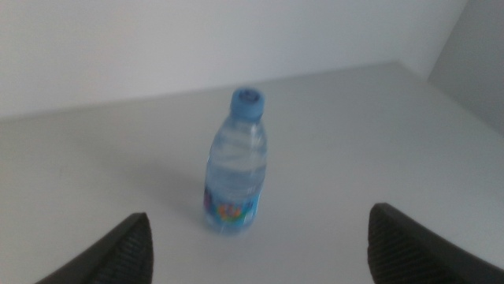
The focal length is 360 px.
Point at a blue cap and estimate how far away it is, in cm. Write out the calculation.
Location: (247, 101)
Edges: (232, 101), (263, 106)
Span in pixels = √((263 − 232)² + (106 − 101)²) = 31 px
True span ≈ 3.0 cm
Distance from the camera = focal length × true span / span in pixels = 360 × 3.0 / 31 = 34.8 cm
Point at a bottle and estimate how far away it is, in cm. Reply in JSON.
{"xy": [237, 196], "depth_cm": 37.1}
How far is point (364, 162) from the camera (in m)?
0.544
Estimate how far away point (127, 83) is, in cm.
55.7
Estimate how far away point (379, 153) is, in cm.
56.8
